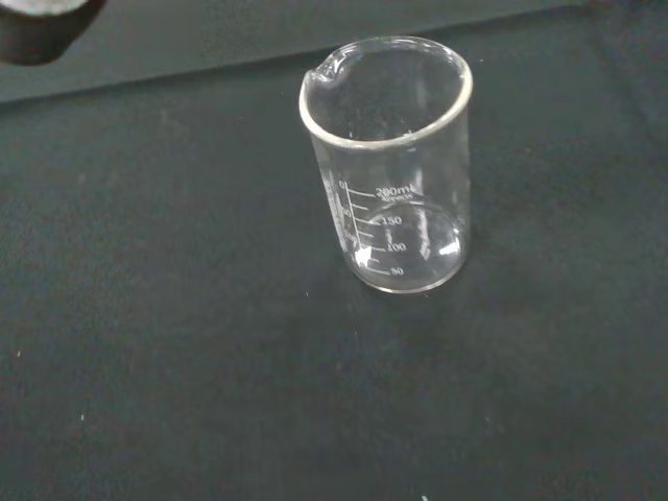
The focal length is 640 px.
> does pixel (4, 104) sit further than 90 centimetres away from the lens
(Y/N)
N
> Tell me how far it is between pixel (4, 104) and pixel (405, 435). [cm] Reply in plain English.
Measured point to point, pixel (4, 104) and pixel (405, 435) are 37.9 centimetres apart.
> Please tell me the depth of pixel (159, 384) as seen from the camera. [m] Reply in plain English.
Pixel (159, 384) lies at roughly 0.300 metres from the camera.
